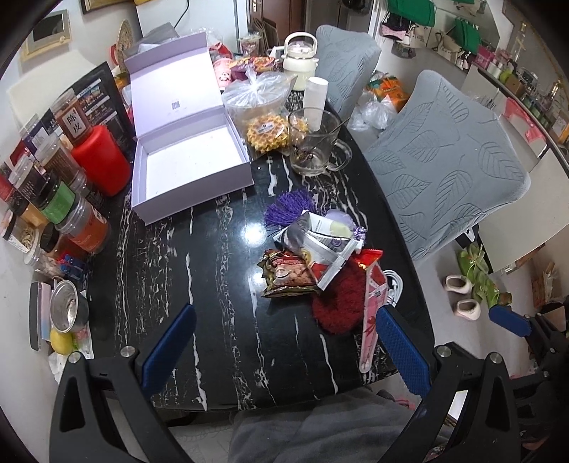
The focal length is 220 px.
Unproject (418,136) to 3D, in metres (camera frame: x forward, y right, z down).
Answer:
(0.479, 0.383, -0.296)

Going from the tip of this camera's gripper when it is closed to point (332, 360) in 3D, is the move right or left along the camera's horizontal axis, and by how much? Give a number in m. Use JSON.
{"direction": "right", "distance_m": 0.068}

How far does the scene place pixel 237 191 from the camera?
385mm

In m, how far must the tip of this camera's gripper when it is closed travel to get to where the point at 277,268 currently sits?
0.141

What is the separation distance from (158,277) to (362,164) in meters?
0.447

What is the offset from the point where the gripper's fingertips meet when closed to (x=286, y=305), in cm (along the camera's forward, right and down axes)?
(17.0, 0.5, 5.6)

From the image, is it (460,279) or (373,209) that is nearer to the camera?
(373,209)

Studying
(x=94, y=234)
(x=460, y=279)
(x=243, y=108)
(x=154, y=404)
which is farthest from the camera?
(x=460, y=279)

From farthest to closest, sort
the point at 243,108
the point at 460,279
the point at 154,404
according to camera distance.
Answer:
the point at 460,279 > the point at 243,108 > the point at 154,404

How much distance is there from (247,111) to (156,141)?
0.235 m

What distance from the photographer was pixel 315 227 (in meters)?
0.318

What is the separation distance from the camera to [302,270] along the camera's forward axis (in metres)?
0.279

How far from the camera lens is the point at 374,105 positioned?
143.7cm

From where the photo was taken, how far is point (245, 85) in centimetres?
38.7

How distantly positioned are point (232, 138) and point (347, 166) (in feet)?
0.850

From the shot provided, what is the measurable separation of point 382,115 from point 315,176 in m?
1.574

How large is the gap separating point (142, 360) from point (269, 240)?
0.946ft

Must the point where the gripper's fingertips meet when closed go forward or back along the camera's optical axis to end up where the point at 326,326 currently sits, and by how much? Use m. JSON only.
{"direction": "forward", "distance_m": 0.132}

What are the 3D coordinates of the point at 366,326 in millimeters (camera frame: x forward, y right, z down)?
(256, 109, 111)

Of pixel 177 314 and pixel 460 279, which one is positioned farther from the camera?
pixel 460 279

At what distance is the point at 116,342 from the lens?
0.846ft

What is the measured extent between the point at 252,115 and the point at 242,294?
0.350 meters

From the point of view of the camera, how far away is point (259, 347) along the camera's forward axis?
274mm

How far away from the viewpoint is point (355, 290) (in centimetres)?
25.0

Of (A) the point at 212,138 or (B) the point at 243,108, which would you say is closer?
(B) the point at 243,108

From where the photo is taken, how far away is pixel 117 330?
26.7 centimetres

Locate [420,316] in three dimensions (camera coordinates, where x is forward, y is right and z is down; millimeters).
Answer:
(291, 224, 122)
